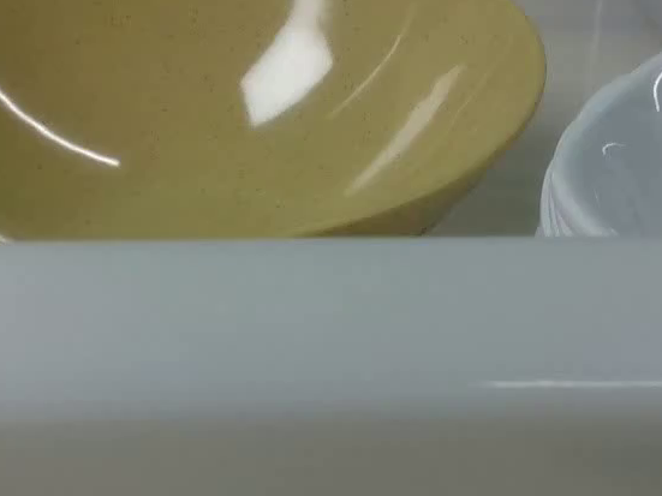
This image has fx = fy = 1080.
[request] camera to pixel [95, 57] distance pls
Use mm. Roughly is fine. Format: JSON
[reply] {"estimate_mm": 400}
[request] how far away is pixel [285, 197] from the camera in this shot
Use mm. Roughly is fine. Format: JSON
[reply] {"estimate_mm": 374}
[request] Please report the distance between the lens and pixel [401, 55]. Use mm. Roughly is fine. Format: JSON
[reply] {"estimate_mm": 379}
